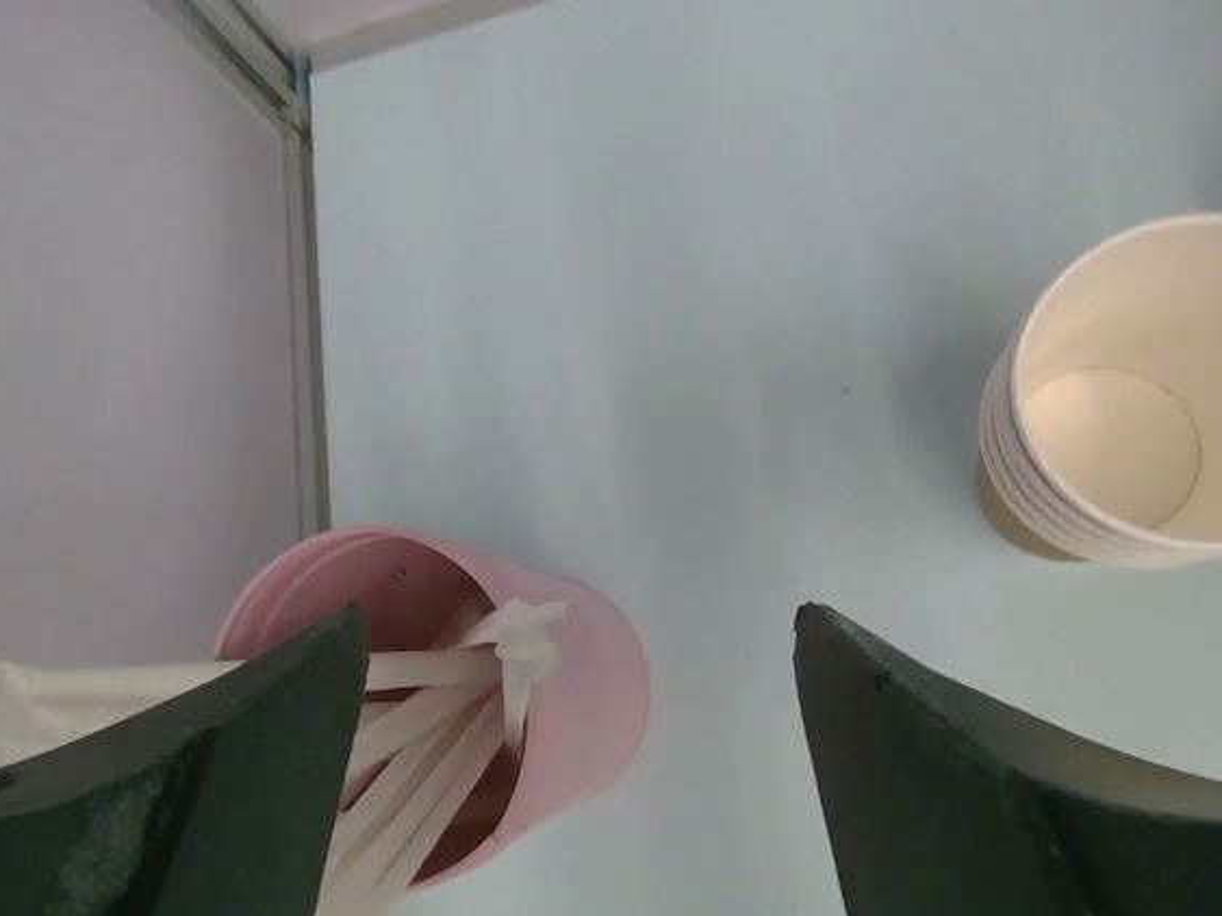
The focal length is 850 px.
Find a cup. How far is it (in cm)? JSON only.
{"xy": [1127, 417], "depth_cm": 29.2}
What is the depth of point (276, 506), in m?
0.460
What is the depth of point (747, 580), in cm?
36.9
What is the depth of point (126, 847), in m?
0.072
